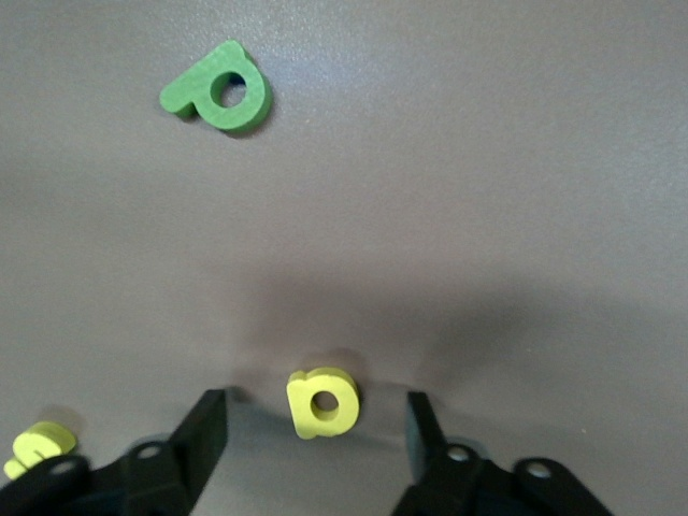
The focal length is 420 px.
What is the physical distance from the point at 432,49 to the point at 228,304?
0.114 meters

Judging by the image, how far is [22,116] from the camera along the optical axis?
147 mm

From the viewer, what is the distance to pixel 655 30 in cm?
13.2

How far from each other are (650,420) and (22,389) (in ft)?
0.795

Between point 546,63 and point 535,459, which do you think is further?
point 546,63

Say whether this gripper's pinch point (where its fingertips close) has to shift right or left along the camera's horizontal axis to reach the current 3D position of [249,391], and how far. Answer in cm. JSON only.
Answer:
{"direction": "left", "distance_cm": 2.6}

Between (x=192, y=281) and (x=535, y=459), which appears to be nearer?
(x=535, y=459)

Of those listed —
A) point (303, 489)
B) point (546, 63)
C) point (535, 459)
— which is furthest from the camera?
point (303, 489)

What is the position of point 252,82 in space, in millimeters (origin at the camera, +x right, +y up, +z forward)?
(-31, 58, 134)

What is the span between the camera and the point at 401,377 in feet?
0.509

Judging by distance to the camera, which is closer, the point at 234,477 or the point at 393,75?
the point at 393,75

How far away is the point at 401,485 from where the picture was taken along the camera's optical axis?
0.162 m

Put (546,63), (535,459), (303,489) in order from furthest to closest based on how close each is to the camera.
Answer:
(303,489) > (546,63) > (535,459)

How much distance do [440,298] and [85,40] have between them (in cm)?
15.2

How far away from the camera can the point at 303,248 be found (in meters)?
0.149

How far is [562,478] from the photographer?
0.327 feet

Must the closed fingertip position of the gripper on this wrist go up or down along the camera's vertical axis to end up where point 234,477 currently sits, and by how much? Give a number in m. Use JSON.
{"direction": "down", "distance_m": 0.028}

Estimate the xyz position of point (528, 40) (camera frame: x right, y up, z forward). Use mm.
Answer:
(59, 72, 134)

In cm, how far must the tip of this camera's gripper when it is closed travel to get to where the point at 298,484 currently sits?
3.1

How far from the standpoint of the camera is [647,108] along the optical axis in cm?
13.6

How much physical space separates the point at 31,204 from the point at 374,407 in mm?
148

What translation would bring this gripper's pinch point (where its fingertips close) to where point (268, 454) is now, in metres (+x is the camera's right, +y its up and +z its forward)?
(-0.020, -0.017, -0.001)

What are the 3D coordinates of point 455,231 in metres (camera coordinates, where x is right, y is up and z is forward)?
(0.038, 0.010, 0.146)

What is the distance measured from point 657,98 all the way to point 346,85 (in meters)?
0.102

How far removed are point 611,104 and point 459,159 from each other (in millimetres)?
52

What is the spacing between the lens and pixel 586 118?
0.137 m

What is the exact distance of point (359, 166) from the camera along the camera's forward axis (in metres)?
0.144
